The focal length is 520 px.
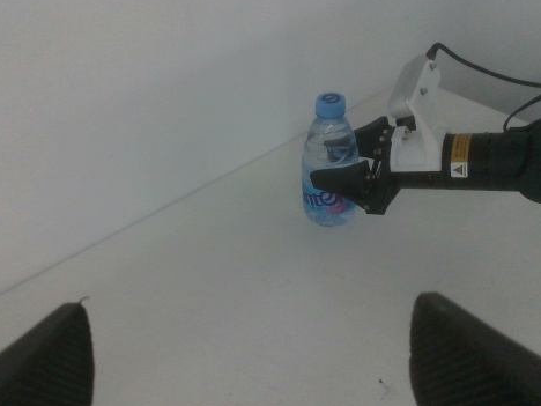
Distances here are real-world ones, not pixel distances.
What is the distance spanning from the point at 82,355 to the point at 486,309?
1.679 feet

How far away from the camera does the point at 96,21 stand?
0.525m

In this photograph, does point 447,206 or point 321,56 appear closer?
point 447,206

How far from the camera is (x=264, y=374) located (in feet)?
1.667

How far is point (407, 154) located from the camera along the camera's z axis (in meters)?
0.520

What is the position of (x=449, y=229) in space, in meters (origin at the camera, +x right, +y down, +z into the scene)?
(0.211, 0.032, 0.637)

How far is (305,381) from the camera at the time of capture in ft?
1.639

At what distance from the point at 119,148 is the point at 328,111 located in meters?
0.253

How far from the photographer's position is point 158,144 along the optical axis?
652 mm

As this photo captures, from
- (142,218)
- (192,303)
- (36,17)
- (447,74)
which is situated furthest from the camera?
(447,74)

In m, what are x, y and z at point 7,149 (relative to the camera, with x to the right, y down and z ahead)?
(-0.275, -0.056, 0.535)

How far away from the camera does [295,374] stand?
0.506 meters

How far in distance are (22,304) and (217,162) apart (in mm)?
310

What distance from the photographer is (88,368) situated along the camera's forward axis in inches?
4.42

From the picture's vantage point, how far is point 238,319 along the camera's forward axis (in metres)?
0.560

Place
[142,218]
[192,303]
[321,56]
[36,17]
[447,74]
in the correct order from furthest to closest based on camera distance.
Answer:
[447,74] → [321,56] → [142,218] → [192,303] → [36,17]

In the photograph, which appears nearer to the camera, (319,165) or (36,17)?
(36,17)

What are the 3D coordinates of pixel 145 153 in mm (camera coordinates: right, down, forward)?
(-157, -62, 647)

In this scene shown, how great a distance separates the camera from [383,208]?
1.776ft

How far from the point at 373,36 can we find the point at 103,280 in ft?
1.740

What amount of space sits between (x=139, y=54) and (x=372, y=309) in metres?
0.374

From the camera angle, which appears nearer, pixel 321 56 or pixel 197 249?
pixel 197 249

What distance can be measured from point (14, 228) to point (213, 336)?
26.2 centimetres
